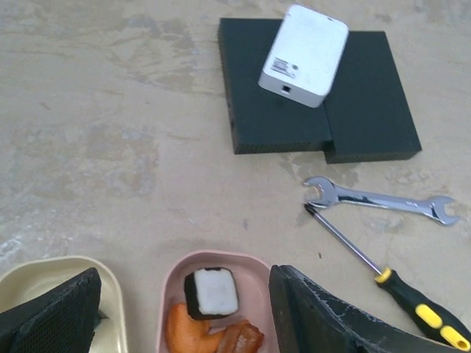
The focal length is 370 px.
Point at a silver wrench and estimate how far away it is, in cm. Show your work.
Position in the image: (335, 194)
Edge pixels: (319, 192), (444, 209)
Size in pixels = sqrt((444 - 319)**2 + (209 - 192)**2) = 126 px
True size ~ 13.9 cm
Distance = focal length * true size / size in pixels = 370 * 13.9 / 126 = 40.8 cm
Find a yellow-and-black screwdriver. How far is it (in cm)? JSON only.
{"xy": [440, 325], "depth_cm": 33.2}
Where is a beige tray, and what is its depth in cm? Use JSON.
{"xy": [36, 276], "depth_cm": 31.4}
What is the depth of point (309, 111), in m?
0.388
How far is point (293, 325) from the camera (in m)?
0.123
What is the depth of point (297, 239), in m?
0.369
